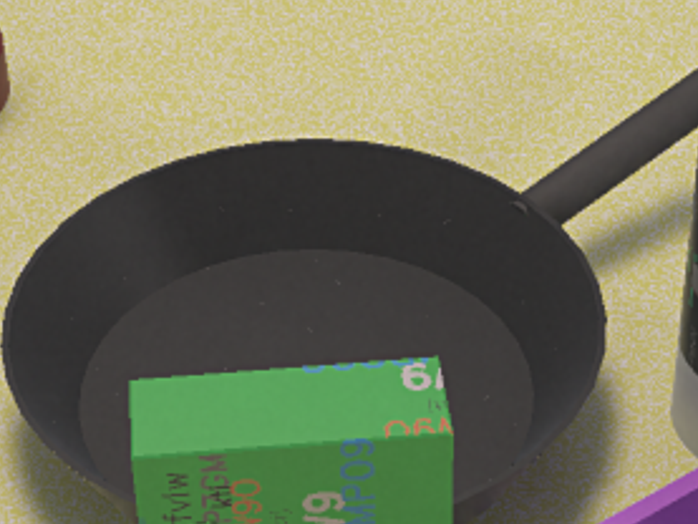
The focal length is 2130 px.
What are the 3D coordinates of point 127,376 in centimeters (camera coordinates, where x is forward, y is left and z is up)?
(88.2, 9.2, -4.8)

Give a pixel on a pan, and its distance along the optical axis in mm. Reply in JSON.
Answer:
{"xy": [328, 288], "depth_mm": 924}

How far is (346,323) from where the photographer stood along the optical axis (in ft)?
2.97

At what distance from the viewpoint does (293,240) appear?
3.099 ft

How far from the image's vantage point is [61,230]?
89.3 centimetres

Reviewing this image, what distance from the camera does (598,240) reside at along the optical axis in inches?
37.53

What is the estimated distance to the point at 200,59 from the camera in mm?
1073

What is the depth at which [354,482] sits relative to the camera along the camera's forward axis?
2.064ft

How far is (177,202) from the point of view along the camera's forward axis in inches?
36.57

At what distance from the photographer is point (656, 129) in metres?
0.93
